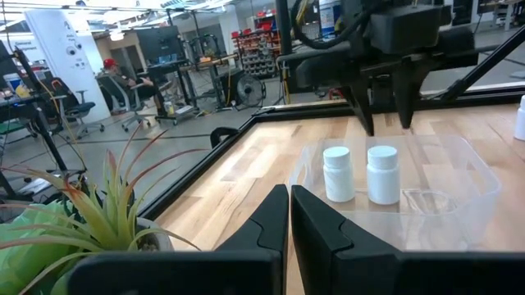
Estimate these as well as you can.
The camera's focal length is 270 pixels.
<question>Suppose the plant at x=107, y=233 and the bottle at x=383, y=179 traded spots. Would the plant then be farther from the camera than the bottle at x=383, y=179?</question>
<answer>Yes.</answer>
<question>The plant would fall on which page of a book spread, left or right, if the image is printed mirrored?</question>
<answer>Right.</answer>
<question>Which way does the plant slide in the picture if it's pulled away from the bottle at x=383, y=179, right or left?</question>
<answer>Left.</answer>
